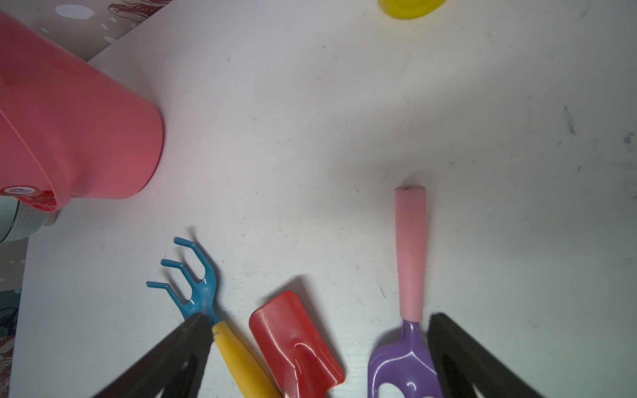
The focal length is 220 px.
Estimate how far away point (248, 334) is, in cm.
24.9
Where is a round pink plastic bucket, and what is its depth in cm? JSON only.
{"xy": [83, 131], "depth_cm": 25.0}
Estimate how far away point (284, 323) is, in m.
0.222
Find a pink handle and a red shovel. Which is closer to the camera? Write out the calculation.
Pink handle: at (410, 195), depth: about 18.5 cm
Red shovel: at (306, 369), depth: about 21.4 cm
Compare the depths: 18.5 < 21.4
Closer: pink handle
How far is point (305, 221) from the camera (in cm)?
24.3
